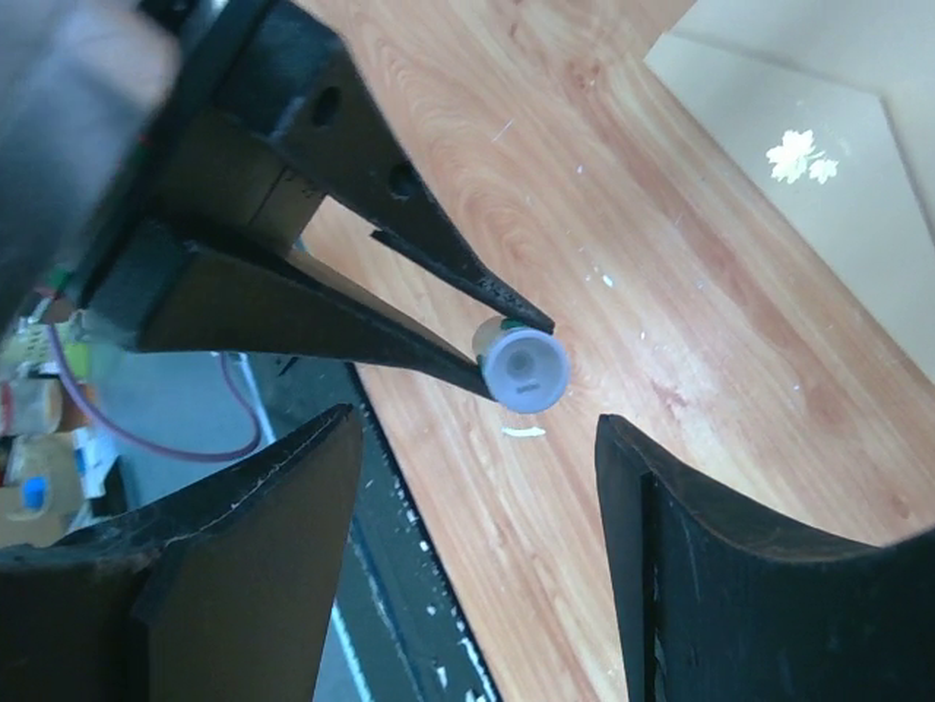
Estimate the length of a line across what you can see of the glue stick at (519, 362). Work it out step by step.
Physical size ≈ 1.9 cm
Edges: (503, 405), (533, 328)
Size in the image = √((533 - 503)² + (405 - 328)²) = 83 px
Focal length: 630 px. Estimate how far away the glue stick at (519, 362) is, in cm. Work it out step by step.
Distance from the camera = focal length × physical size / size in the image = 630 × 1.9 / 83 = 14.4 cm
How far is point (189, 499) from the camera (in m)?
0.092
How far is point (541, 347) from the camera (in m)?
0.145
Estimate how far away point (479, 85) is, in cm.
42.7
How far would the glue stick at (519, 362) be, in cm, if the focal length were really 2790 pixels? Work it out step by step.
Distance from the camera = focal length × physical size / size in the image = 2790 × 1.9 / 83 = 63.9 cm
